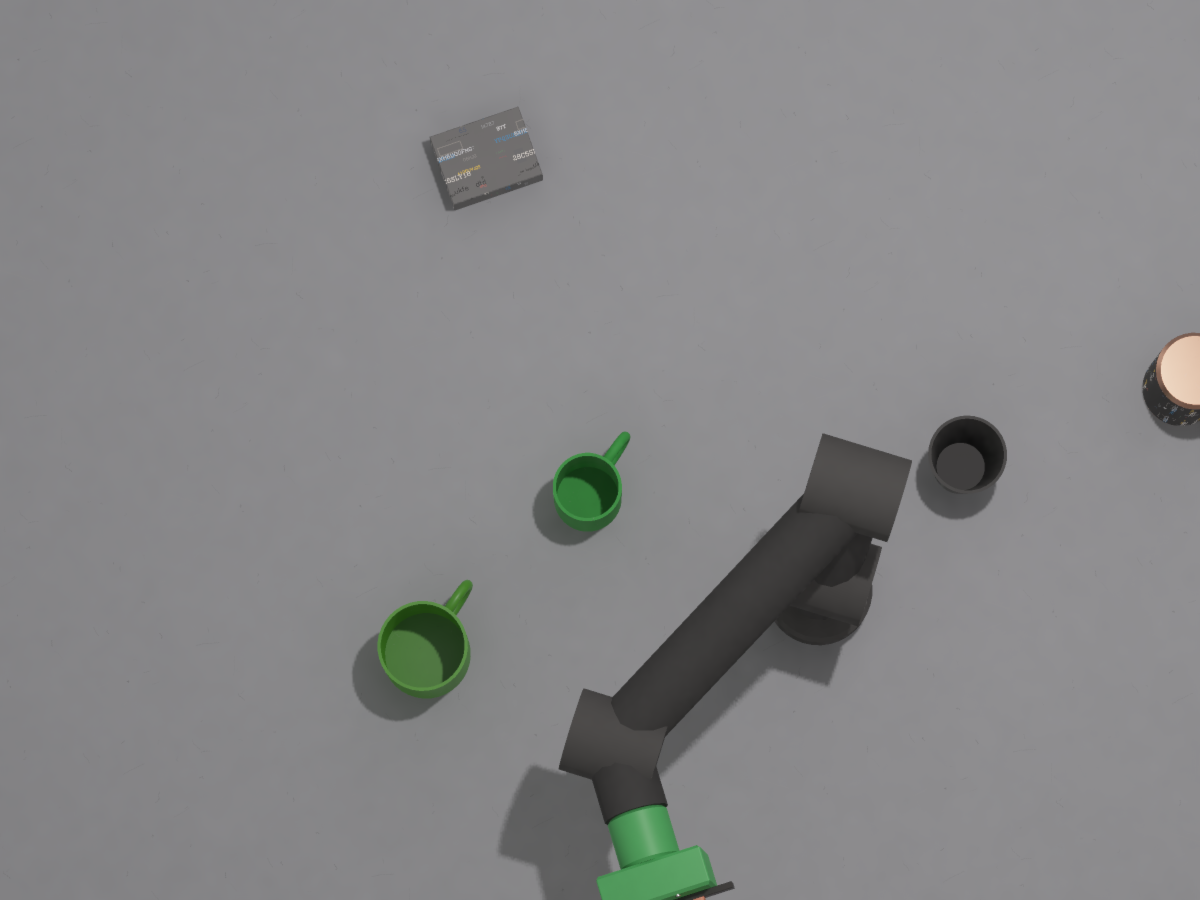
Question: Give me the range from the camera to the cup at (967, 455). Measure in meters. Round it.
Answer: 4.0 metres

Question: what is distance of the mug at (426, 646) to the camera
Measure in meters. Round it.
Answer: 3.9 metres

Question: From the viewpoint of this shot, is the box at (486, 158) under 5.8 metres away? Write 1 for yes and 0 for no.
Answer: 1

Question: distance camera the point at (533, 173)
Measure in meters. Round it.
Answer: 4.0 metres

Question: The point at (75, 753) is how far from the camera? Measure in meters. Round it.
Answer: 3.9 metres

